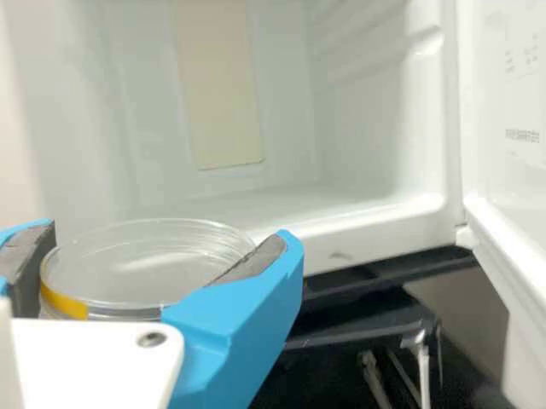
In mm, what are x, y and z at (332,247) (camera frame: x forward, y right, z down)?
(285, 44, 33)

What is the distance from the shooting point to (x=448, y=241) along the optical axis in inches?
11.99

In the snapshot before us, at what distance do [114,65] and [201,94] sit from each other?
111 mm

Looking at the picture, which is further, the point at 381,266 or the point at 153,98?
the point at 153,98

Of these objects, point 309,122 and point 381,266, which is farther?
point 309,122

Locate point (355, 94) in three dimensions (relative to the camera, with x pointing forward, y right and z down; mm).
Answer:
(430, 92, -123)

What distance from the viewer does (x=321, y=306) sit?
0.28 meters

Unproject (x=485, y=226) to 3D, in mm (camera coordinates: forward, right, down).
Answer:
(257, 142, 15)

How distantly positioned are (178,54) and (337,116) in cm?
22.2

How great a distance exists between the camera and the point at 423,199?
12.47 inches

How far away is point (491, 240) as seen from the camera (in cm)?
24.6

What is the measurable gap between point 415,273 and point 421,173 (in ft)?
0.28

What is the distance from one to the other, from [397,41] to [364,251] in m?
0.19

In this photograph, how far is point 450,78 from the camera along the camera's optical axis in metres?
0.29

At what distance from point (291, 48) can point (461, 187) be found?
31.4 centimetres

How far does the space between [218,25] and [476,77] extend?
0.34m

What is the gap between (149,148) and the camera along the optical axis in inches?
20.38

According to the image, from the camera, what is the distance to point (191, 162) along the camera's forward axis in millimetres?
528

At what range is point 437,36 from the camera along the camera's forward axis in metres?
0.29

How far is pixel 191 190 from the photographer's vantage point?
1.750ft

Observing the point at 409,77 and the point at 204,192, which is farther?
the point at 204,192
